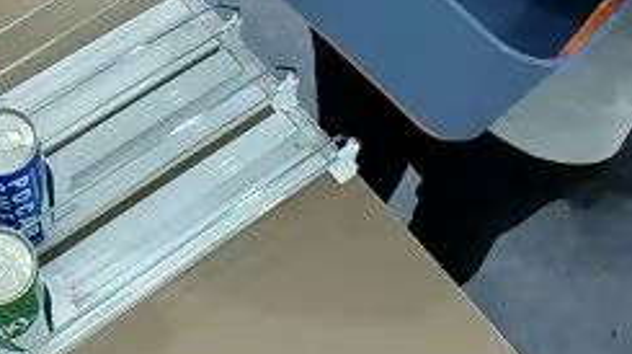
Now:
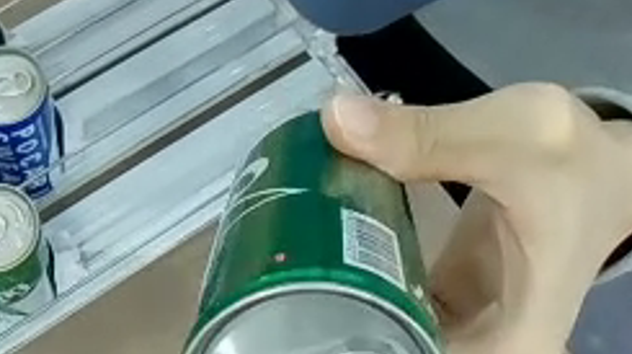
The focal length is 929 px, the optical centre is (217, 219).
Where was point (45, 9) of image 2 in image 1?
[34, 74]
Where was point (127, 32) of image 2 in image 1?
[107, 94]
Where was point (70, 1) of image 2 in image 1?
[54, 68]
